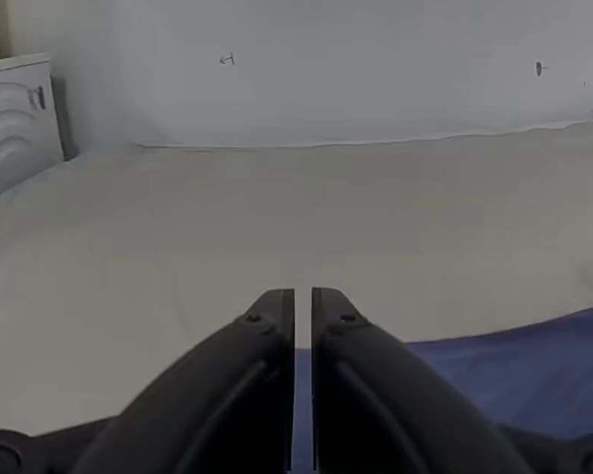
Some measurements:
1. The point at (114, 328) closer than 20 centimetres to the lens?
no
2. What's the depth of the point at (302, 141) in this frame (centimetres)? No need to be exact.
around 131 centimetres
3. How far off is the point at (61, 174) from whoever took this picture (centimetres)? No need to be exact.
around 102 centimetres
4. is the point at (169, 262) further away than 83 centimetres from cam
no
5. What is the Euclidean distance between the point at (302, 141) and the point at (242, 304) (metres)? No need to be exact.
around 0.86 metres
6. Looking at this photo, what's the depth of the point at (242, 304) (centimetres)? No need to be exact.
around 55 centimetres
